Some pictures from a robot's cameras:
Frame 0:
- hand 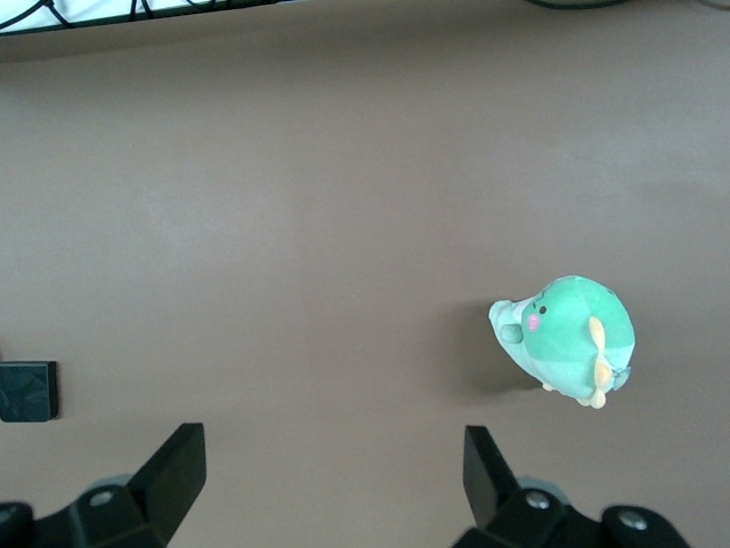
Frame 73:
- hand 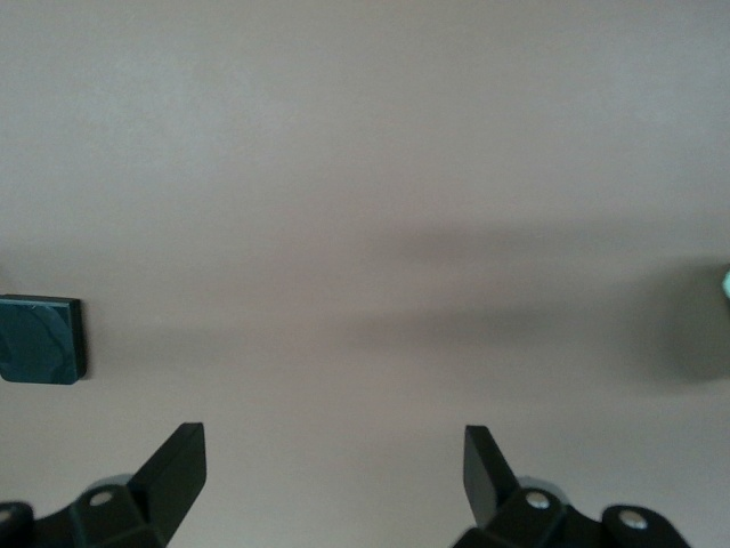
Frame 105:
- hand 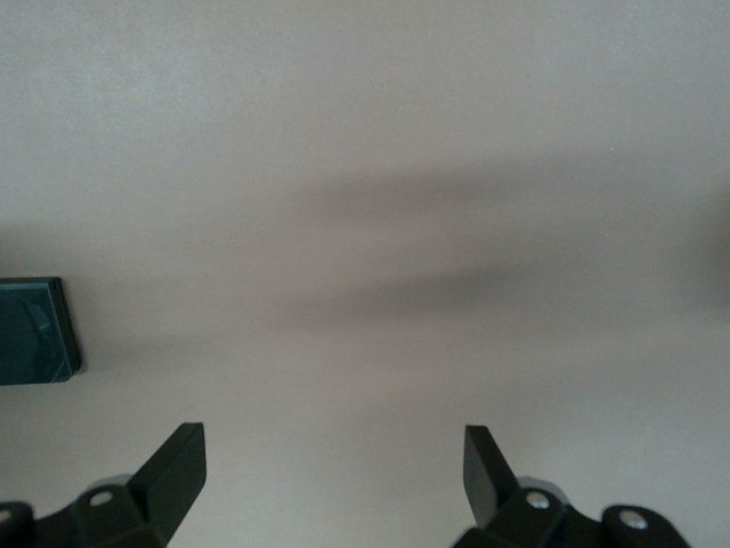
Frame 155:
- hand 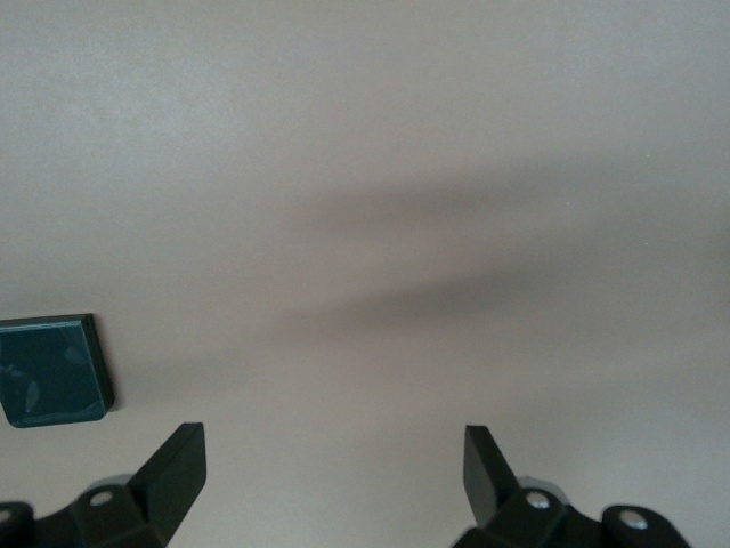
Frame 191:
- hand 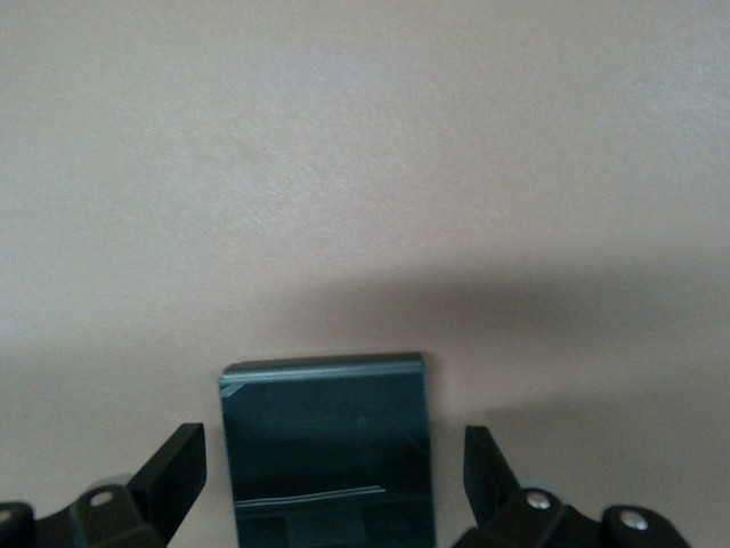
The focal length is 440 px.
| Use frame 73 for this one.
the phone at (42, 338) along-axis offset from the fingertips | 24.5 centimetres |
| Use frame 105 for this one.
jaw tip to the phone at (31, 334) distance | 29.4 centimetres |
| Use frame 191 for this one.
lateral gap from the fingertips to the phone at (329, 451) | Left 0.3 centimetres |
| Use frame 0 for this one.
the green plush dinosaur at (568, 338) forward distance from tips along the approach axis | 25.5 centimetres |
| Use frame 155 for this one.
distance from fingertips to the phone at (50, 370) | 27.4 centimetres |
